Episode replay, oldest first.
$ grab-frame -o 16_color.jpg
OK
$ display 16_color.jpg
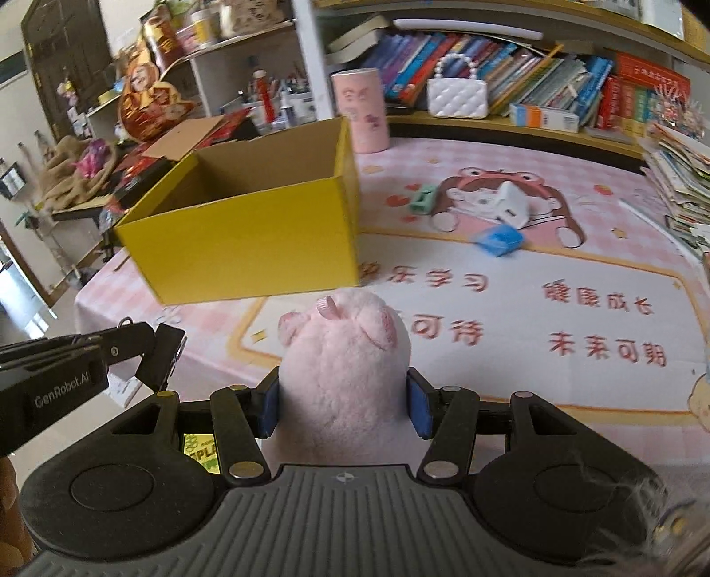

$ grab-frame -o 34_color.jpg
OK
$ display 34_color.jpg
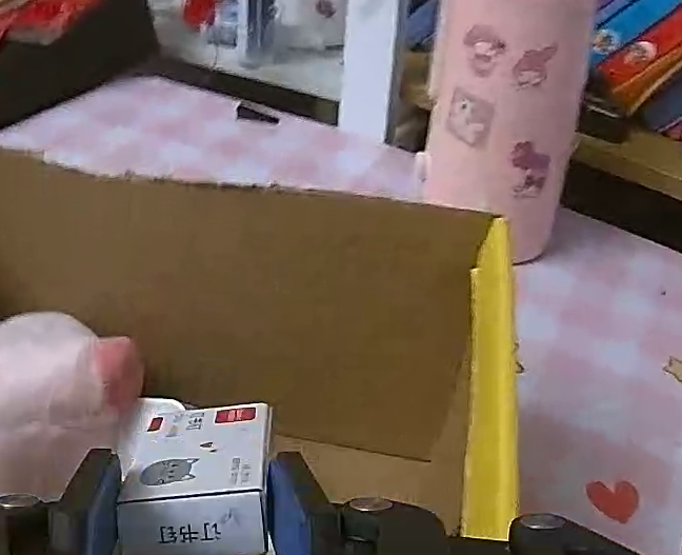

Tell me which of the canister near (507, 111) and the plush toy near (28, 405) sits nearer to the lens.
the plush toy
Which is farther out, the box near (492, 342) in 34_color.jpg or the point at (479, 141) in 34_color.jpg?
the point at (479, 141) in 34_color.jpg
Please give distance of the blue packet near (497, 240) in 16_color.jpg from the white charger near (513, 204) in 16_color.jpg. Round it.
7 cm
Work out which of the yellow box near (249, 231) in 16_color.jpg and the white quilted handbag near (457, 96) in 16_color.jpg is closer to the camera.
the yellow box
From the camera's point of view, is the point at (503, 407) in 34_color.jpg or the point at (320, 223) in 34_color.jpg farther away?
the point at (320, 223) in 34_color.jpg
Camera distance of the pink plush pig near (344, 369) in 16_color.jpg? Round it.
11 cm
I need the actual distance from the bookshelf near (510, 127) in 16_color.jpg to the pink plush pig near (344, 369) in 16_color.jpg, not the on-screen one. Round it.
67 cm
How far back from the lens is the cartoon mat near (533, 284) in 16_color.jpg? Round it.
30 cm
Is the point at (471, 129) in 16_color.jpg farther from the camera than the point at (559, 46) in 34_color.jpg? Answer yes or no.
yes
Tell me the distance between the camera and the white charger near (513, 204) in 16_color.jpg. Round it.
35 cm
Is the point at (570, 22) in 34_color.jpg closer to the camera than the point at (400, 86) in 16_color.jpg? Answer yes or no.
yes
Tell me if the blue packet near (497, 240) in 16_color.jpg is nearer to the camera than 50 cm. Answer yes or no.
yes
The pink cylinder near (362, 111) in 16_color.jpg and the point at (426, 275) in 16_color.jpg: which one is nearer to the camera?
the point at (426, 275) in 16_color.jpg
